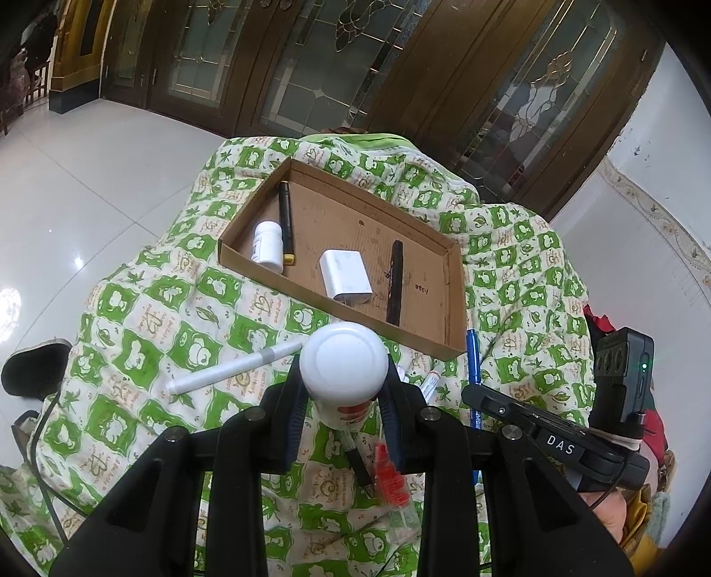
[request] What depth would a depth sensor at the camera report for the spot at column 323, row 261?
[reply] I'd estimate 0.30 meters.
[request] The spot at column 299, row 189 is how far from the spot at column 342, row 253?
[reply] I'd say 0.15 meters.
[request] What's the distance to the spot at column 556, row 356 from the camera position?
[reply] It's about 0.29 meters away.
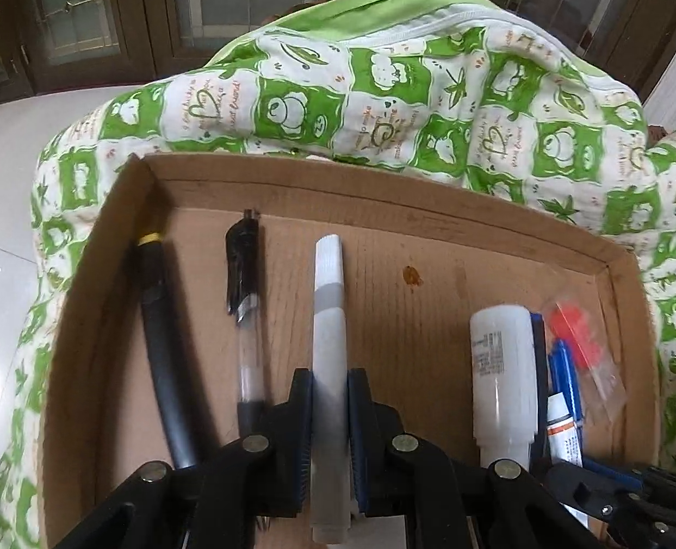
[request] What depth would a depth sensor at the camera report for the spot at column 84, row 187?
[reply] I'd estimate 0.16 meters.
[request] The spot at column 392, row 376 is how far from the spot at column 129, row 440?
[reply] I'd say 0.12 meters.
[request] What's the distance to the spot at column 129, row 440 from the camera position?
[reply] It's about 0.11 meters away.
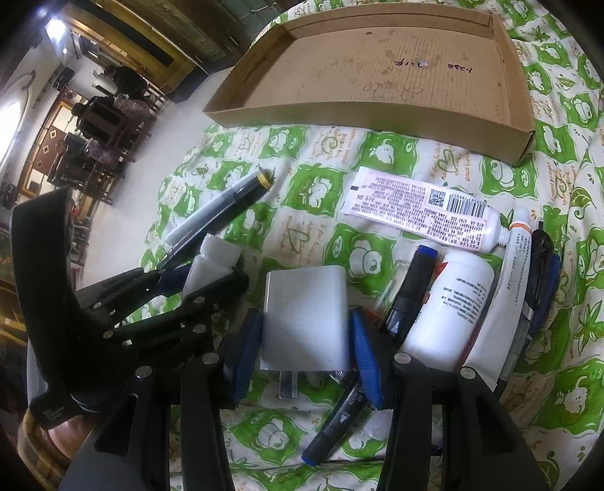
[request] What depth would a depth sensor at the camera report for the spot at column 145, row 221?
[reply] I'd estimate 1.46 meters.
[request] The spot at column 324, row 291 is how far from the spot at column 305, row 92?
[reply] I'd say 0.19 meters.
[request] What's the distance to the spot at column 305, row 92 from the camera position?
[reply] It's about 0.19 meters away.
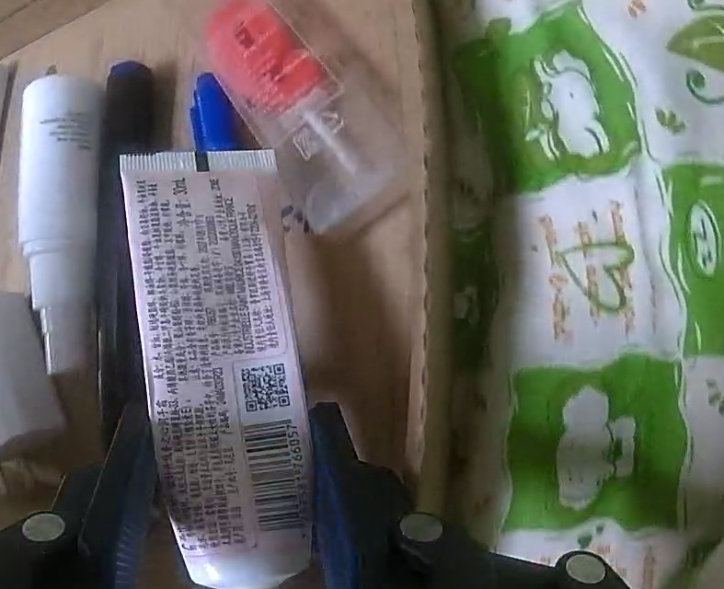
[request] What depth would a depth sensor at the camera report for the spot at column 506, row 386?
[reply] I'd estimate 0.12 meters.
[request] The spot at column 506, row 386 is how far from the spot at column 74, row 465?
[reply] I'd say 0.15 meters.
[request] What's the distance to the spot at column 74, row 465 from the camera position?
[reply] It's about 0.17 meters away.
